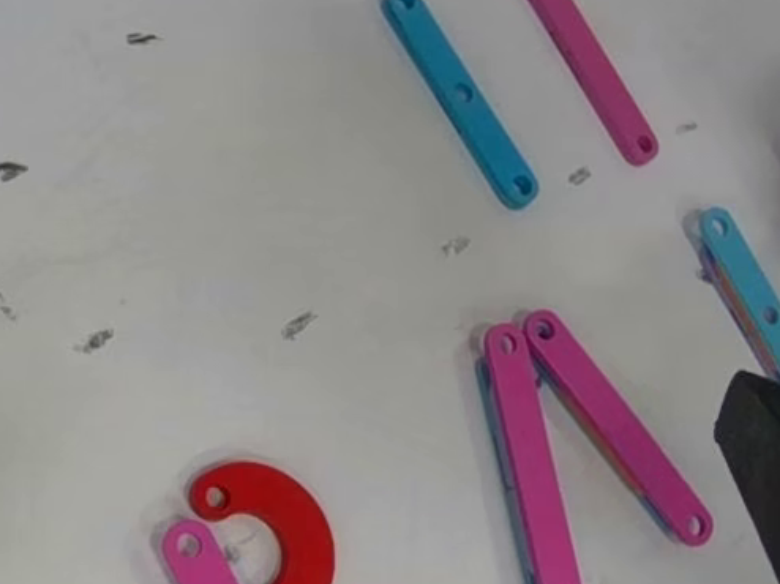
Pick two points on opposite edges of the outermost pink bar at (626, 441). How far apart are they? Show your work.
True span ≈ 12.9 cm
Edge pixels: (532, 314), (702, 544)
Span in the image = √((702 - 532)² + (544 - 314)²) = 286 px
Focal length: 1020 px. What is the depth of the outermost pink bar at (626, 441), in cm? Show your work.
Depth = focal length · true span / span in the image = 1020 · 12.9 / 286 = 46.0 cm
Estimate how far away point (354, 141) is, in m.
0.46
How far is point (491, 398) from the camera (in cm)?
44.3
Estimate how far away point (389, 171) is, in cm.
45.7
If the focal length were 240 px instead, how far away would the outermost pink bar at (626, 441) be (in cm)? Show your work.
Depth = focal length · true span / span in the image = 240 · 12.9 / 286 = 10.8 cm
